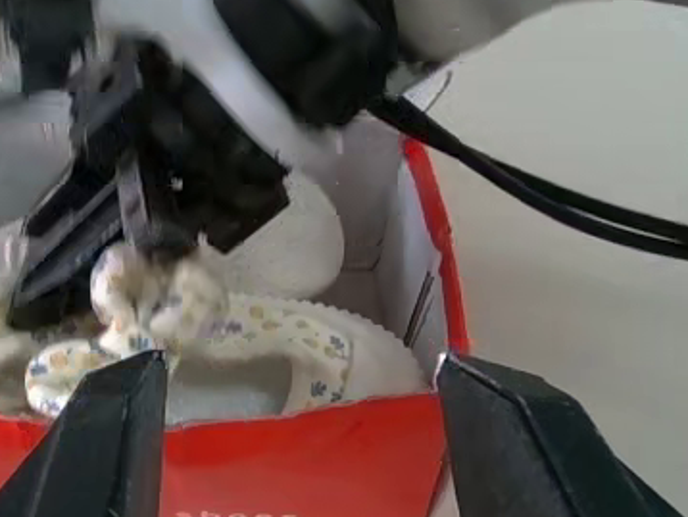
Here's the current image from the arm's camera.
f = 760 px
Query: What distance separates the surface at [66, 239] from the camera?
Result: 215mm
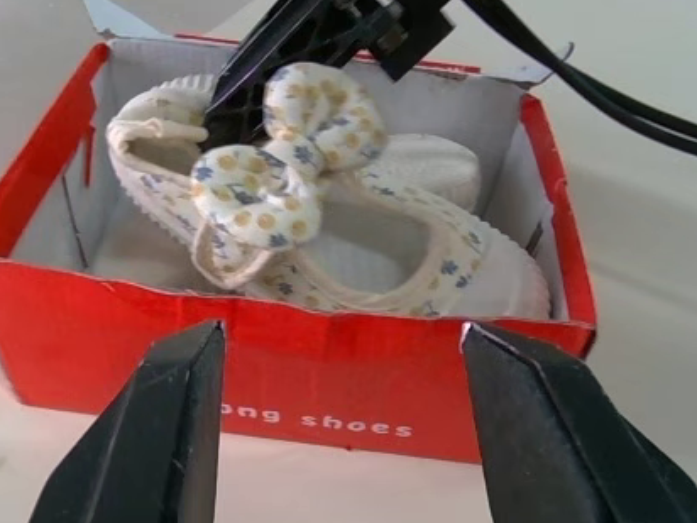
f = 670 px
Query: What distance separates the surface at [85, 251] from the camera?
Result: 257mm
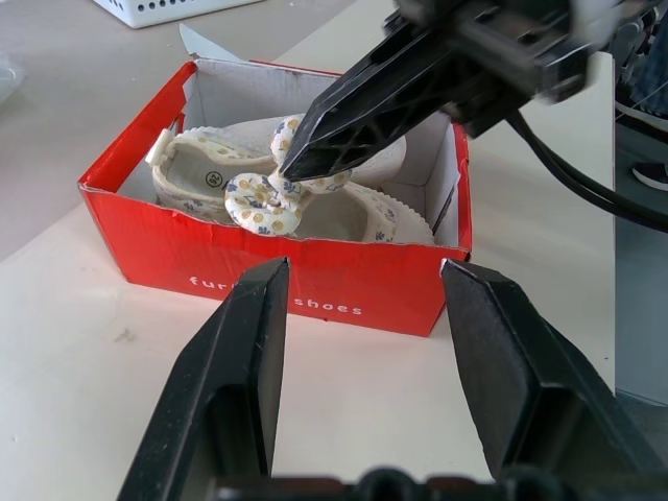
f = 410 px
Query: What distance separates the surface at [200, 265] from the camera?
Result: 205mm
